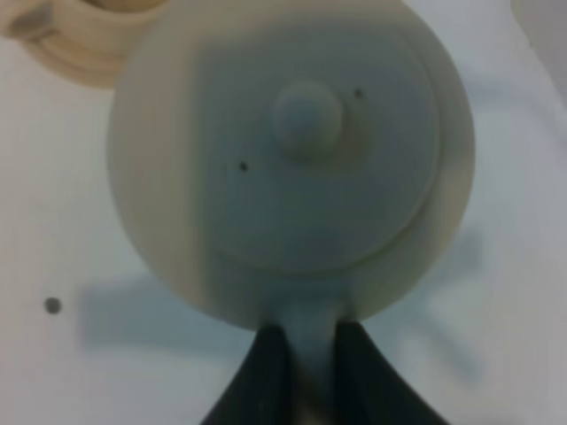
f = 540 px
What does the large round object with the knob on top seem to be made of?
It seems to be made of ceramic.

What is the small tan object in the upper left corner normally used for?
Holding a drink

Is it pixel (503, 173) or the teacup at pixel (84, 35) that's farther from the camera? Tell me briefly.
Pixel (503, 173) is further away.

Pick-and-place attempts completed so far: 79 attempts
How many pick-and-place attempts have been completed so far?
79 attempts

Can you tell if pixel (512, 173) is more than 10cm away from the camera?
Yes.

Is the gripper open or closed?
The gripper looks mostly closed, with something pale between its dark fingers.

